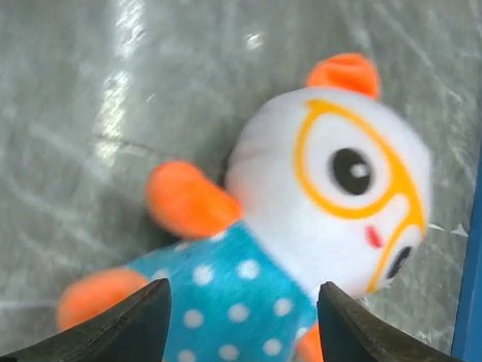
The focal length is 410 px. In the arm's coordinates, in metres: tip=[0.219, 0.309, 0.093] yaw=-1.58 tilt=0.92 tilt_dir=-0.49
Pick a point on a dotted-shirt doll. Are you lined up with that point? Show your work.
Dotted-shirt doll: pixel (270, 272)
Going straight down, the gripper lands at: (218, 280)
Gap right in the image ≈ 0.020 m
Gap up in the image ≈ 0.002 m
Image right, in the arm's axes = (cos(yaw), sin(yaw)) = (cos(-1.58), sin(-1.58)) = (-0.009, -1.000)
Image up, in the arm's axes = (-sin(yaw), cos(yaw)) = (1.000, -0.009)
Move = gap right × image right + gap up × image up = 0.020 × (-0.009, -1.000) + 0.002 × (1.000, -0.009) = (0.002, -0.020) m
Target = tip + move = (0.219, 0.309) + (0.002, -0.020) = (0.221, 0.289) m
Length of the move = √(0.002² + (-0.020)²) = 0.02010 m
Lined up (within 0.02 m)? 0.02010 ≥ 0.02, so no
